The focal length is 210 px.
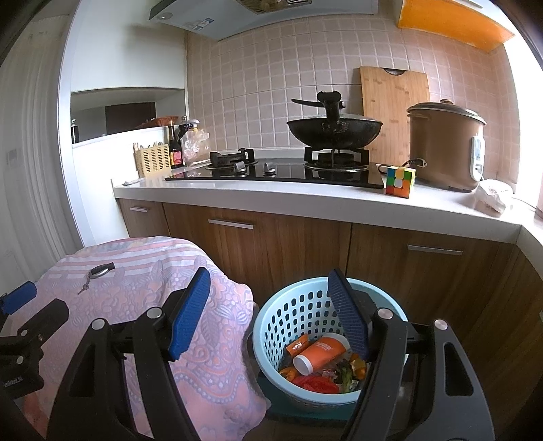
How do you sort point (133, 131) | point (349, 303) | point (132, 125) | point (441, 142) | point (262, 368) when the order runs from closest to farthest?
point (349, 303) < point (262, 368) < point (441, 142) < point (133, 131) < point (132, 125)

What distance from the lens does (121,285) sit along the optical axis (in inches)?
13.08

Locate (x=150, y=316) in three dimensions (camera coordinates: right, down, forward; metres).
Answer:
(-0.049, 0.039, 0.069)

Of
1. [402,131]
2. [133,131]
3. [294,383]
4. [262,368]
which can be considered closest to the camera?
[262,368]

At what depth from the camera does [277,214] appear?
0.48 m

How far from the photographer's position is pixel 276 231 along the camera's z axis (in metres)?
0.50

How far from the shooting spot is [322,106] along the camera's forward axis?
59.4 centimetres

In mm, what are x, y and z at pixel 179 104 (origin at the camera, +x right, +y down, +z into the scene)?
(-600, -763, 1116)

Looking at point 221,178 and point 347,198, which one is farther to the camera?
point 221,178

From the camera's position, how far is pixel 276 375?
9.14 inches

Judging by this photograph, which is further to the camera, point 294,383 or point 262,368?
point 294,383

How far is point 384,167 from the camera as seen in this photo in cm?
65.1

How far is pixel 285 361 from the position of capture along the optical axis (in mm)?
406

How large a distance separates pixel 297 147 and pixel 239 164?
17.92 inches

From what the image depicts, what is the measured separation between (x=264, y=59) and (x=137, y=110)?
3.090ft

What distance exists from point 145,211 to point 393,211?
813mm

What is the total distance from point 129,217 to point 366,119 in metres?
1.01

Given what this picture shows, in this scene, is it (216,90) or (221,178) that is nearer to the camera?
(221,178)

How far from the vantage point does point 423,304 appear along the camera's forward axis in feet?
1.29

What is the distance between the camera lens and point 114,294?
1.012 ft

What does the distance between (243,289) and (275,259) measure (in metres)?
0.17

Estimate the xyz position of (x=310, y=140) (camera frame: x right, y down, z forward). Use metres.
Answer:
(0.116, -0.237, 0.579)

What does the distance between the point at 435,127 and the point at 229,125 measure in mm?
993
